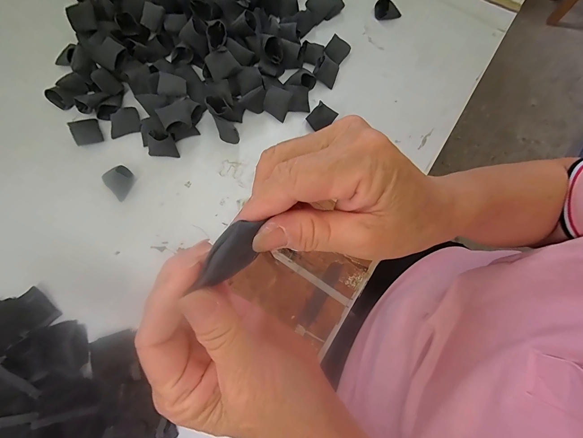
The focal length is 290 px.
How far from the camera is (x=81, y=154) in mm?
400

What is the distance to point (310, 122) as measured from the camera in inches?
16.56

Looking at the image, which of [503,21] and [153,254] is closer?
[153,254]

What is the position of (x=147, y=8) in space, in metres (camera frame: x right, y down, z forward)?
(-0.213, -0.311, 0.426)

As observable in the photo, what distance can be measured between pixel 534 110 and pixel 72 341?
1.809 m

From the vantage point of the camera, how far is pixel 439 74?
1.544 feet

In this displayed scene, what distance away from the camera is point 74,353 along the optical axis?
1.070 feet

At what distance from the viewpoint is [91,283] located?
14.26 inches

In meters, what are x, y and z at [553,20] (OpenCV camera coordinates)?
(1.321, -0.998, 1.450)

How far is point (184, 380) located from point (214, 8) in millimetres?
490

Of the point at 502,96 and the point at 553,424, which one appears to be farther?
the point at 502,96

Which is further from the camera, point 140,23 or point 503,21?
point 503,21

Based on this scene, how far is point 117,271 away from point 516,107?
1674 millimetres

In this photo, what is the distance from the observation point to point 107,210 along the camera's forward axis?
387 millimetres

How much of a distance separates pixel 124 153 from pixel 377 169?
0.405 meters

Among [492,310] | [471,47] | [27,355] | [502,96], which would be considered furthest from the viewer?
[502,96]

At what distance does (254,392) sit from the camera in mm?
123

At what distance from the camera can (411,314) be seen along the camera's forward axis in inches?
12.67

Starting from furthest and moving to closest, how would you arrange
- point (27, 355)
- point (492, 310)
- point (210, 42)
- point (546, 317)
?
point (210, 42) > point (27, 355) > point (492, 310) > point (546, 317)

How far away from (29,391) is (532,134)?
5.798 feet

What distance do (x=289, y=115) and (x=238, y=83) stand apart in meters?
0.086

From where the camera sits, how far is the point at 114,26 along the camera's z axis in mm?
423

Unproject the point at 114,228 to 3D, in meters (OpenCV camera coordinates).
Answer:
(-0.234, 0.013, 0.381)
